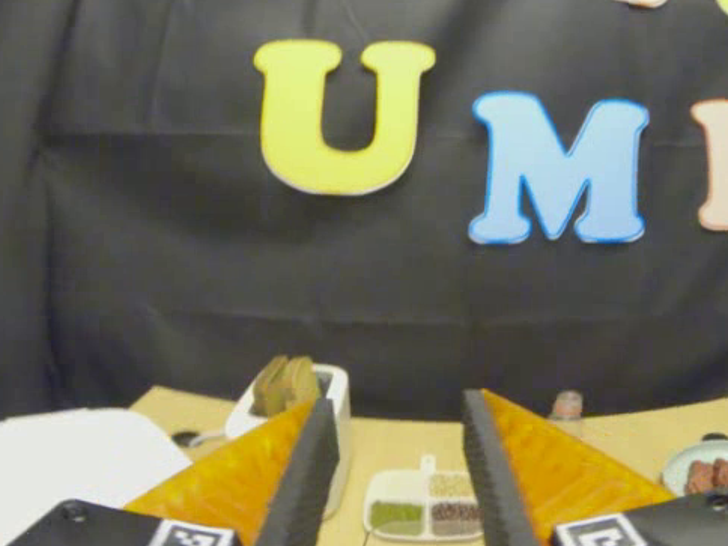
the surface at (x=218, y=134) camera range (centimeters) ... 90
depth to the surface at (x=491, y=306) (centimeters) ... 94
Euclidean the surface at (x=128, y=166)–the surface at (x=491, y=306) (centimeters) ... 83
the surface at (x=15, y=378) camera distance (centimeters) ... 90
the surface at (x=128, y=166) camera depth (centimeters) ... 93
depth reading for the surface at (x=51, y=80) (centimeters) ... 88
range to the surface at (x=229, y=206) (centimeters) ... 93
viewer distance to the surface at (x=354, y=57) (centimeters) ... 85
